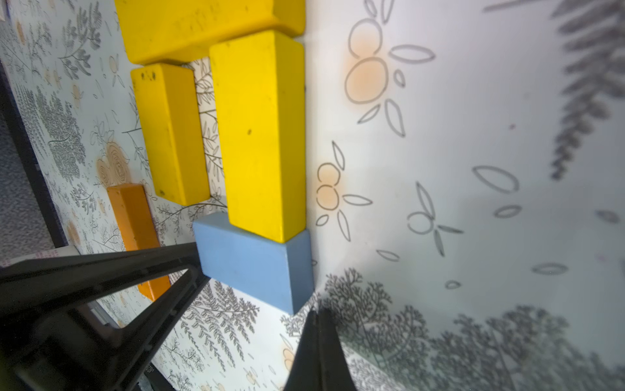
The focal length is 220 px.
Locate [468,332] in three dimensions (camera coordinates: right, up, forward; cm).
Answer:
(4.7, -3.8, 6.6)

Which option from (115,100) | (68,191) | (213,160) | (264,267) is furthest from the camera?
(68,191)

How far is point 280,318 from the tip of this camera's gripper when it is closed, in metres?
0.028

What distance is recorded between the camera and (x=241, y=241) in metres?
0.086

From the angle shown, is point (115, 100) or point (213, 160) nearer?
point (213, 160)

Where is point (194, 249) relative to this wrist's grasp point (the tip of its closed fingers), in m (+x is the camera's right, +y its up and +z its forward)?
(-0.065, 0.025, 0.022)

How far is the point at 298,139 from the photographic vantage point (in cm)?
7.5

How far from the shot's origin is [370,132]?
6.7 centimetres

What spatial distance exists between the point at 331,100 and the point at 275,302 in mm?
73

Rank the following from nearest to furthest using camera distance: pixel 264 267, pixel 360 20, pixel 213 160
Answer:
1. pixel 360 20
2. pixel 264 267
3. pixel 213 160

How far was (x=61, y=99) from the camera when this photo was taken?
0.218 m

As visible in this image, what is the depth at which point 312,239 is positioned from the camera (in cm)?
8.9

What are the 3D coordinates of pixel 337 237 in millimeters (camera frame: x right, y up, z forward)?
(9, -14, 83)

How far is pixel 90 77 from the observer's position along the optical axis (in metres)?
0.168

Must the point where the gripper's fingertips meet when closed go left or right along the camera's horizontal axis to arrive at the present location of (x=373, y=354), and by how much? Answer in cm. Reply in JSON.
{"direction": "right", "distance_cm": 2.3}

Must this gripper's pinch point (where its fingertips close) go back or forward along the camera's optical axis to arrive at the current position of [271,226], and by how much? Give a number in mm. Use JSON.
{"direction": "back", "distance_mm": 18}

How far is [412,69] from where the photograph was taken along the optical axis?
5.7 centimetres

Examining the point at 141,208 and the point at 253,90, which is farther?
the point at 141,208

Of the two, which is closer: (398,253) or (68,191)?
(398,253)

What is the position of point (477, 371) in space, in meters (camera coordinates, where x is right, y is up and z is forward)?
(0.050, -0.050, 0.068)

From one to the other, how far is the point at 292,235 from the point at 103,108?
19.5 centimetres

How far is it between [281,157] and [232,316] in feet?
0.384

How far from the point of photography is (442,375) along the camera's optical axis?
0.074 metres

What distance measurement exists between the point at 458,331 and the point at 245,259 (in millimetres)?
77

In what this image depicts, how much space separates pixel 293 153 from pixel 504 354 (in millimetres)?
84

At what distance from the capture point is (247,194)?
8.0 centimetres

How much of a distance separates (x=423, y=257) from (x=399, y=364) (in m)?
0.044
